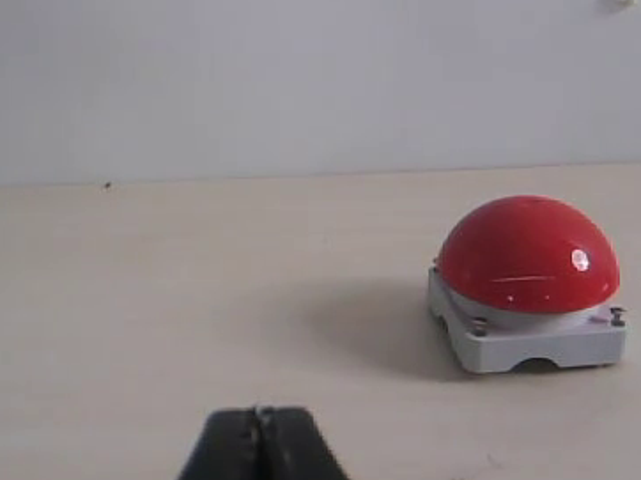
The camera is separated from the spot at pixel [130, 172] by 72 centimeters.
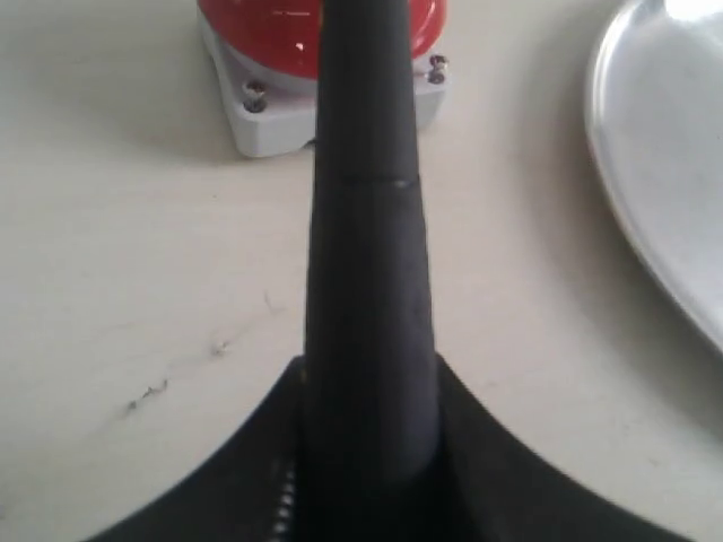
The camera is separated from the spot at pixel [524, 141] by 24 centimeters.
